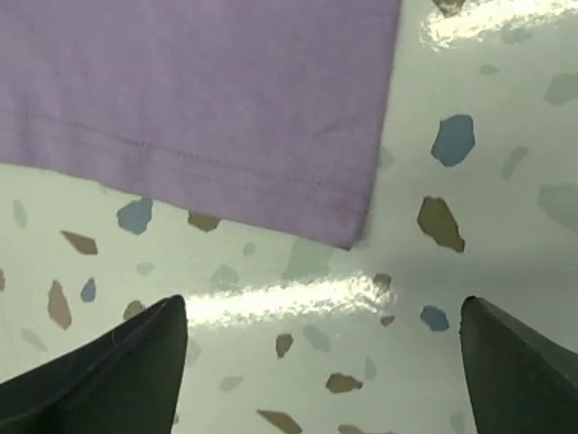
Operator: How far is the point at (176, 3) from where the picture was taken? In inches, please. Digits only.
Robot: 8.1
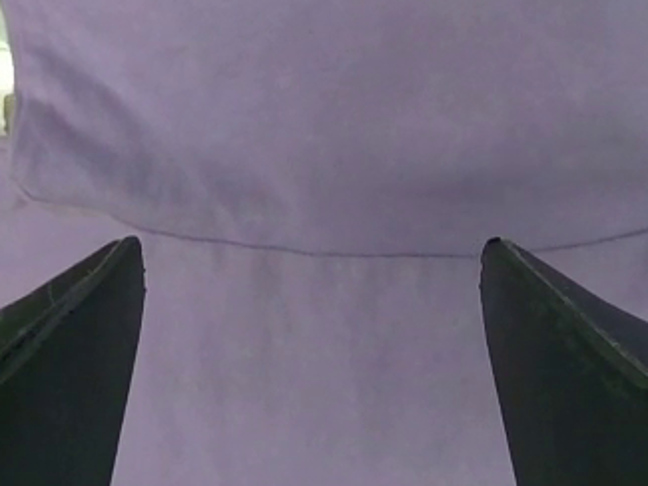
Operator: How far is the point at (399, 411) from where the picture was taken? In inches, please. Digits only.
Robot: 8.9
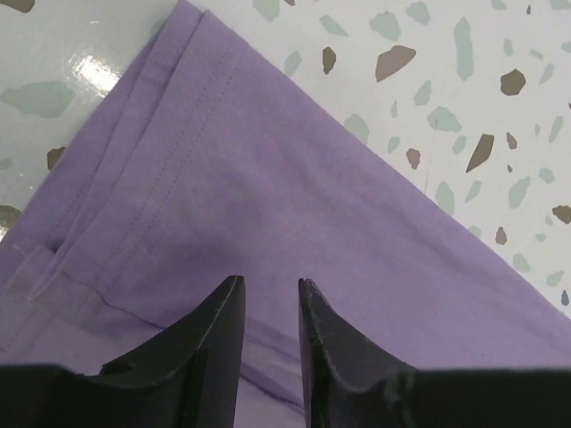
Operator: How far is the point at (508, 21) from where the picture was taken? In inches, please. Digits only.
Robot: 8.9
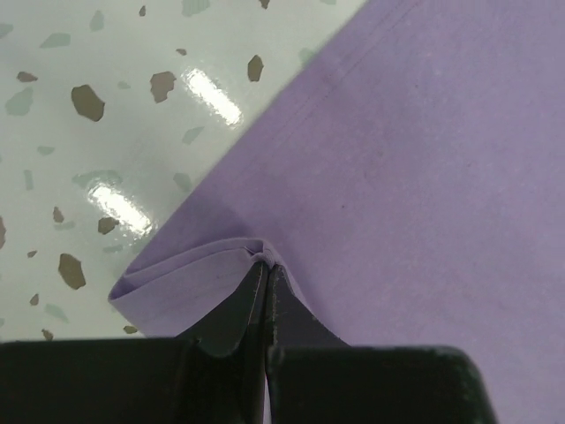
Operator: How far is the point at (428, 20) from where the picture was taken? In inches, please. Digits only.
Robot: 7.7
